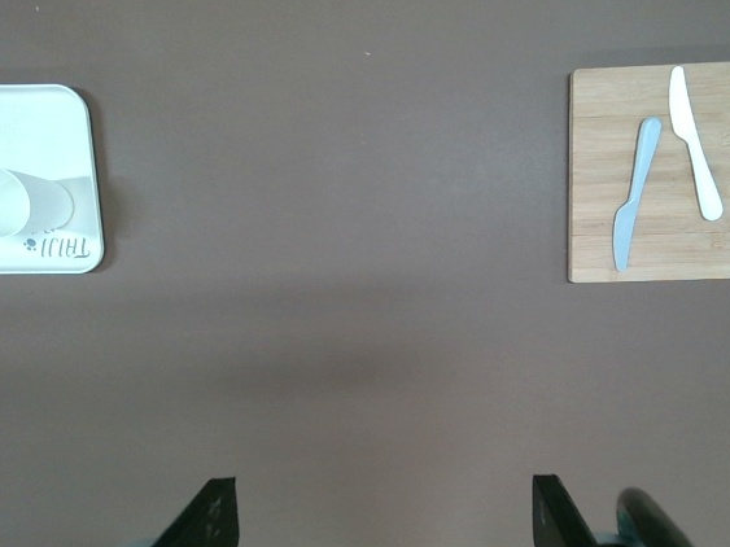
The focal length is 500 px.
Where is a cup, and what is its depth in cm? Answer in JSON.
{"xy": [26, 204], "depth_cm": 54.2}
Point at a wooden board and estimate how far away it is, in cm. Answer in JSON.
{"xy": [674, 222], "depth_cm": 57.2}
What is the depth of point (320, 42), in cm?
56.8
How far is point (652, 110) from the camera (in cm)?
55.4
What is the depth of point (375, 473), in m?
0.652
